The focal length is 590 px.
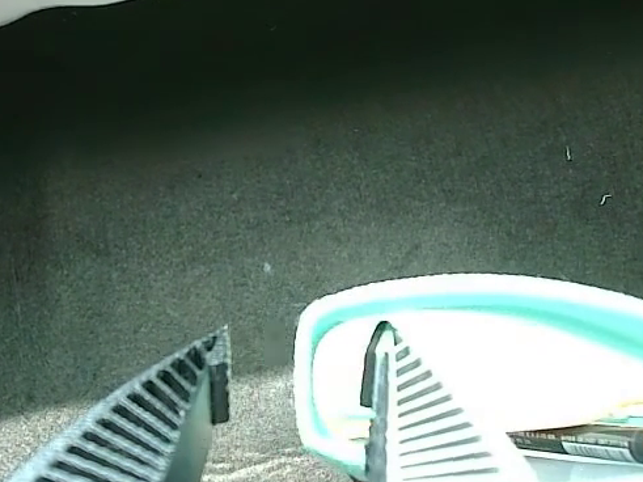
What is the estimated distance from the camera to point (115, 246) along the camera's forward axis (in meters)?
0.30

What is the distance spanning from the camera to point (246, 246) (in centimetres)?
29.7

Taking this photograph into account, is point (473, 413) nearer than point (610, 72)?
Yes

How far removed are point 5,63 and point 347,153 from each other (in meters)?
0.19

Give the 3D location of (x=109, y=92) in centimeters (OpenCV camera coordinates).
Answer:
(-11.3, -7.9, 31.4)

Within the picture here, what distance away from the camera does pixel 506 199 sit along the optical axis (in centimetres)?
29.2

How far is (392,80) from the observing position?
30.5 cm

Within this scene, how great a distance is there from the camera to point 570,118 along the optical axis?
0.971ft

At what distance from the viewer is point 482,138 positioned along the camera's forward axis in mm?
297

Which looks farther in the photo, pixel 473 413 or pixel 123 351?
pixel 123 351

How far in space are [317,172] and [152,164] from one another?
0.09 m

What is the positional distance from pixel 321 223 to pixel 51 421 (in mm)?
169

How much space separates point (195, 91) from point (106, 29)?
6.2 centimetres

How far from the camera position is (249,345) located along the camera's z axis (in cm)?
28.9

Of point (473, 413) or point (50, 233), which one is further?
point (50, 233)

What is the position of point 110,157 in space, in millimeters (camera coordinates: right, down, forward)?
(-111, -44, 309)

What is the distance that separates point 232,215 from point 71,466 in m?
0.23

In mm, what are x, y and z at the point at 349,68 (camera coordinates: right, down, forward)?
(14, -87, 307)

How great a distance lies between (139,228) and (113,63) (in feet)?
0.30

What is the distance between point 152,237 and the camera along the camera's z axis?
0.986ft

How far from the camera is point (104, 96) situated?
31.4cm
